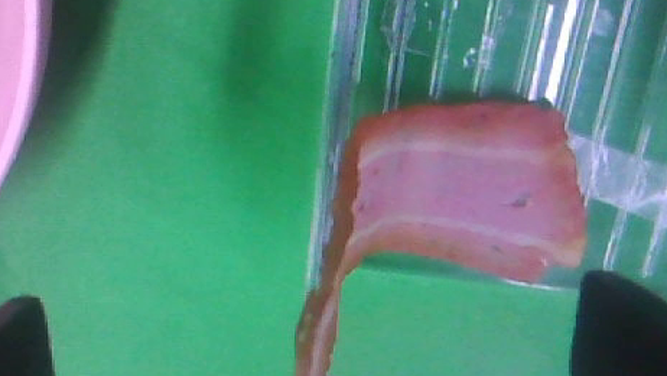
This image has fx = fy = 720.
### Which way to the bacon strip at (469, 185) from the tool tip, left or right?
That's right.

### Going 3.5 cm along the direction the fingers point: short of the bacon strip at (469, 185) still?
Yep

